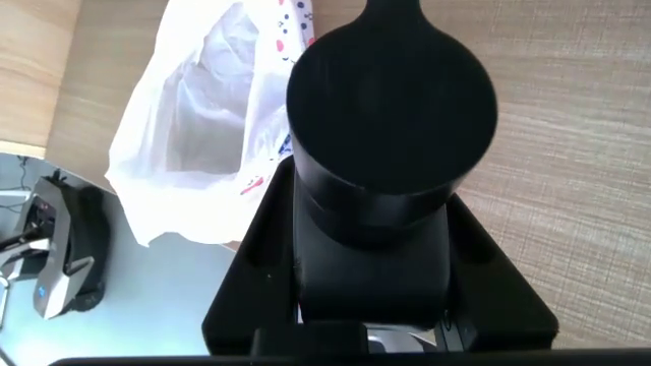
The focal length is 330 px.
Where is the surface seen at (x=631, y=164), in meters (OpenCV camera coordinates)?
(0.222, -0.011, 0.237)

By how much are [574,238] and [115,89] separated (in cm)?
63.7

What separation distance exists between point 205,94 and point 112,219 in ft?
4.91

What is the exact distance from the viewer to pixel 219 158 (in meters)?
0.42

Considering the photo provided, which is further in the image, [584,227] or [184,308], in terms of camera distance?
[184,308]

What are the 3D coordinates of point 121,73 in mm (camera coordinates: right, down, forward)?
(-331, -173, 535)

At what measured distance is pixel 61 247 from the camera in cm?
147.8

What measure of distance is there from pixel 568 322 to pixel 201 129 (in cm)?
43.3

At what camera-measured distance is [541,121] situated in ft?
0.87

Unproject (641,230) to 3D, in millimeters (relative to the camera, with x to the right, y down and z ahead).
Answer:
(224, 36, 232)

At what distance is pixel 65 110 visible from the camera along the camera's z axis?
1.993 feet

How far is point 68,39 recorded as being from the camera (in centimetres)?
62.2

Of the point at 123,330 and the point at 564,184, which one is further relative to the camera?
the point at 123,330

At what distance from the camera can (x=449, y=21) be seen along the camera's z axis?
1.002 feet

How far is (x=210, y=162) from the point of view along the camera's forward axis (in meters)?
0.43

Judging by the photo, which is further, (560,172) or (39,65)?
(39,65)

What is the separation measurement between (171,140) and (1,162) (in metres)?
2.58

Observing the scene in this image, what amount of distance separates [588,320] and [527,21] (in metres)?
0.24

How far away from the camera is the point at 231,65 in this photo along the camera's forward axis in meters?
0.41

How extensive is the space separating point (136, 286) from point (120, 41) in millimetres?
1289

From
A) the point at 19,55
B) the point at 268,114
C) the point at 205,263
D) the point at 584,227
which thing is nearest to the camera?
the point at 584,227

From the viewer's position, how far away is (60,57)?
62.0 centimetres

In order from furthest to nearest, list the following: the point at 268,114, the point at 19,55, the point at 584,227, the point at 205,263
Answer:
the point at 205,263 > the point at 19,55 > the point at 268,114 > the point at 584,227
